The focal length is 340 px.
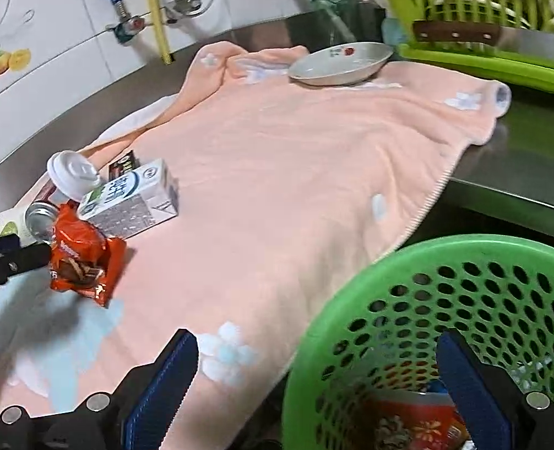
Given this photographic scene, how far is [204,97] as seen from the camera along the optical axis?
0.644 m

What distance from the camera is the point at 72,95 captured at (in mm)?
517

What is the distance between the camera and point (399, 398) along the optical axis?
25.3 cm

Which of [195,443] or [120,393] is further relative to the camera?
[195,443]

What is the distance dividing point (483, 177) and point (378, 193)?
9.9 centimetres

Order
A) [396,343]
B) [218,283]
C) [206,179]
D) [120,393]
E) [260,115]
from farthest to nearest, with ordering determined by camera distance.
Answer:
[260,115], [206,179], [396,343], [218,283], [120,393]

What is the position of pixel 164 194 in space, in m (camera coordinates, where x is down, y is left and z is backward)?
(-0.029, 0.107, -0.307)

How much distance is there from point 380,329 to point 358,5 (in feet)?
2.032

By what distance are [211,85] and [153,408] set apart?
683 mm

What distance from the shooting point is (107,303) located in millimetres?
256

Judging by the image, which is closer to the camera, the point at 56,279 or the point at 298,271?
the point at 298,271

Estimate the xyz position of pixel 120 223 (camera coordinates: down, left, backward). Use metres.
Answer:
(-0.003, 0.154, -0.308)

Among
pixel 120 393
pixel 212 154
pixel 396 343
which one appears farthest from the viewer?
pixel 212 154

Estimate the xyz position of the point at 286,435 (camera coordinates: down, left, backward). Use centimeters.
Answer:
(12.4, -0.2, -17.2)

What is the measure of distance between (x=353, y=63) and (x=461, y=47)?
228 mm

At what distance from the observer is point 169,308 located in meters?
0.231

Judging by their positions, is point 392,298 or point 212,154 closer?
point 392,298

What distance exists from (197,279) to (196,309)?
0.029 meters

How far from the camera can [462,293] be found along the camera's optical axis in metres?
0.269

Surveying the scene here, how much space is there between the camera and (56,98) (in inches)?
19.49

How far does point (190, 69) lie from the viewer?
621 mm

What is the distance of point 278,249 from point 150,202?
0.141 m

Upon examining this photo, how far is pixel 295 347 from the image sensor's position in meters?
0.227
